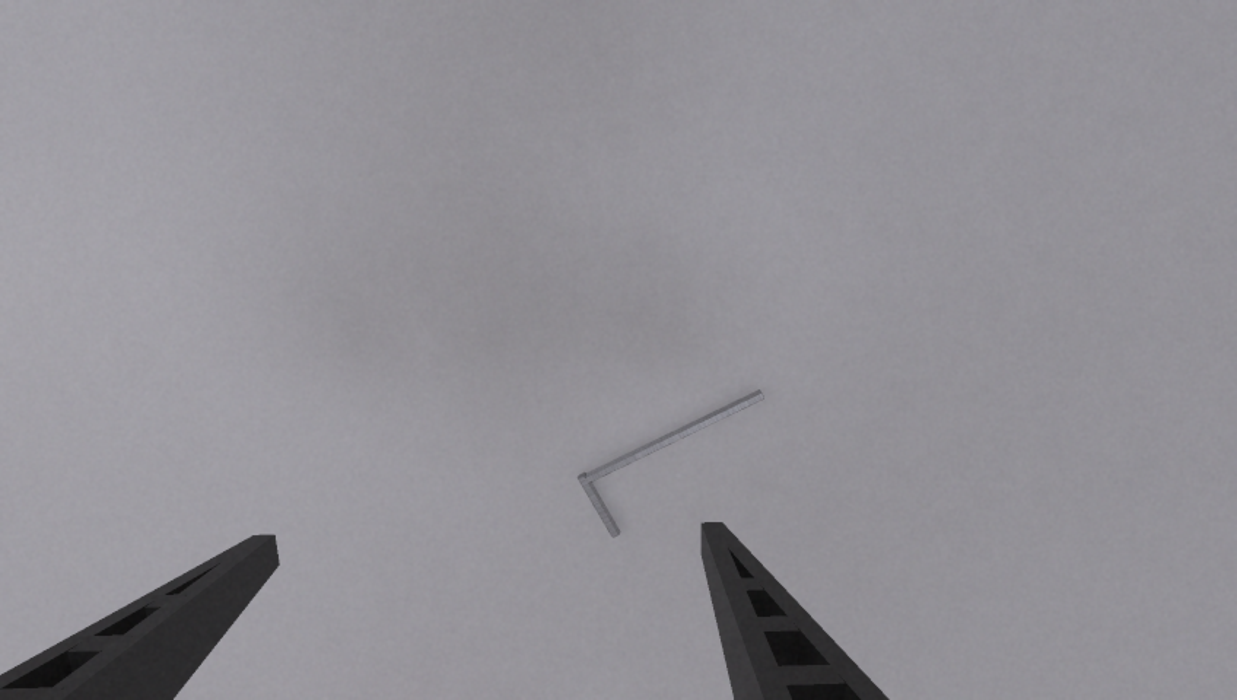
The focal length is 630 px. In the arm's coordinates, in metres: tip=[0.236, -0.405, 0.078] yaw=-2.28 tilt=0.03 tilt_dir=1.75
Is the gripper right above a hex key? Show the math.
Hex key: pixel (651, 448)
Where the gripper would land: (542, 405)
Error right in the picture ≈ 0.037 m
Error up in the picture ≈ -0.016 m
Picture right, in the arm's axes = (cos(yaw), sin(yaw)) = (cos(-2.28), sin(-2.28)) = (-0.651, -0.759)
Picture up, in the arm's axes = (-sin(yaw), cos(yaw)) = (0.759, -0.651)
Move = error right × picture right + error up × picture up = 0.037 × (-0.651, -0.759) + (-0.016) × (0.759, -0.651) = (-0.036, -0.018) m
New position = tip + move = (0.236, -0.405) + (-0.036, -0.018) = (0.200, -0.423) m
Length of the move = √((-0.036)² + (-0.018)²) = 0.040 m
Lined up (within 0.02 m)? 0.040 ≥ 0.02, so no
